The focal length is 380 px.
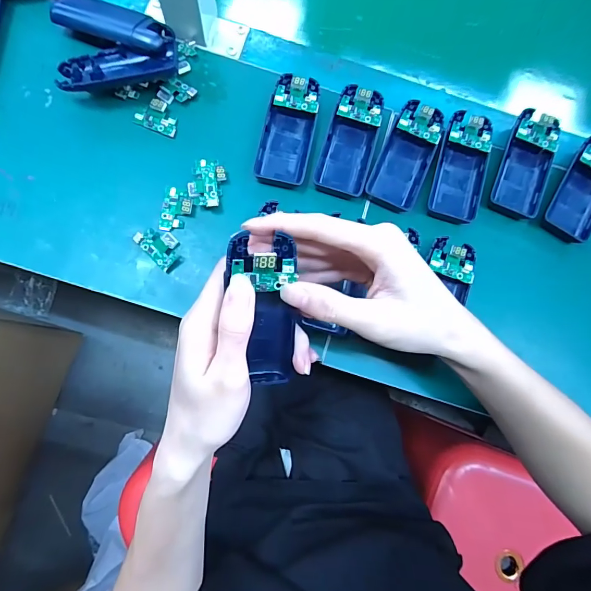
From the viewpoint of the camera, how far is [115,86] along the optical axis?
0.343 m

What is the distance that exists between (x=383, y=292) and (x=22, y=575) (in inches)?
46.70

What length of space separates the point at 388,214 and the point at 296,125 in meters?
0.118

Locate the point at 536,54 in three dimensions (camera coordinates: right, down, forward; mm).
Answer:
(316, -316, 502)

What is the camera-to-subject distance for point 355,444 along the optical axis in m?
0.421

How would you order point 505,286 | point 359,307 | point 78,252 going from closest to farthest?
point 359,307 < point 78,252 < point 505,286

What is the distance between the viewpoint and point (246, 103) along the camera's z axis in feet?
1.187

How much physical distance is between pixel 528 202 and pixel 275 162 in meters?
0.236

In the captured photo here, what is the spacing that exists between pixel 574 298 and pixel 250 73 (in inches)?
17.33

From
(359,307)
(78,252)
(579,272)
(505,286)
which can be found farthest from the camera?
(505,286)

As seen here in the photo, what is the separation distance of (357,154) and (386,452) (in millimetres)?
325

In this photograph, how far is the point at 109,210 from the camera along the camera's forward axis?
0.339 m

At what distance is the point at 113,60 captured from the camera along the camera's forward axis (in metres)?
0.346

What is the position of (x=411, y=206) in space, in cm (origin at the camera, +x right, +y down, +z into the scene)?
(10.4, -8.0, 34.4)

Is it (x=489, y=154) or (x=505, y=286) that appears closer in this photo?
(x=489, y=154)

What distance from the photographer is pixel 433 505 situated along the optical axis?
1.974 ft

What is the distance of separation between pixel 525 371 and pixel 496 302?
30.6 centimetres

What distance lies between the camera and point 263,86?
366mm

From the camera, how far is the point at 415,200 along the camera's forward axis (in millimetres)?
345

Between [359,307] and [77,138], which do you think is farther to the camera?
[77,138]

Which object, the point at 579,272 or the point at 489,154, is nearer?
the point at 489,154

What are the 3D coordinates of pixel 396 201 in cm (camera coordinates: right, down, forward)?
(9.2, -8.5, 34.7)

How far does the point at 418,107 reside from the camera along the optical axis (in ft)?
1.166
